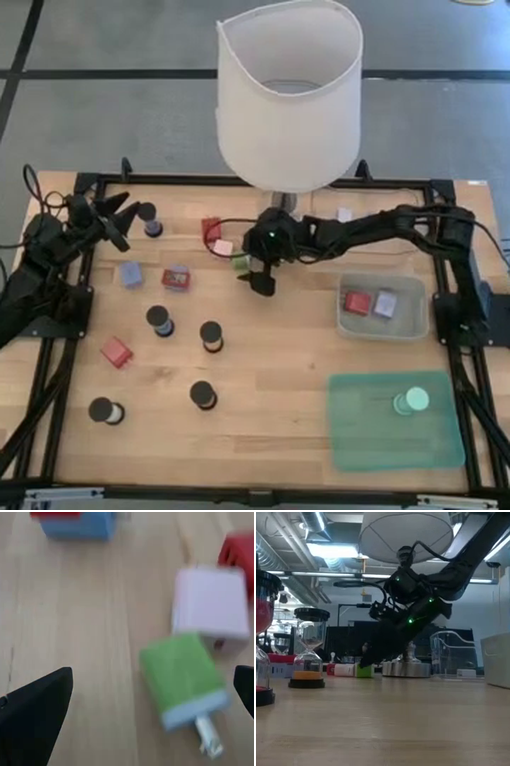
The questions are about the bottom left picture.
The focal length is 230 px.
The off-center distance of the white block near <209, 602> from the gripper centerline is 0.029m right.
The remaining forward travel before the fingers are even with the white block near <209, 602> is 0.027m.
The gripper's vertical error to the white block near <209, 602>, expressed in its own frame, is 0.031m up.
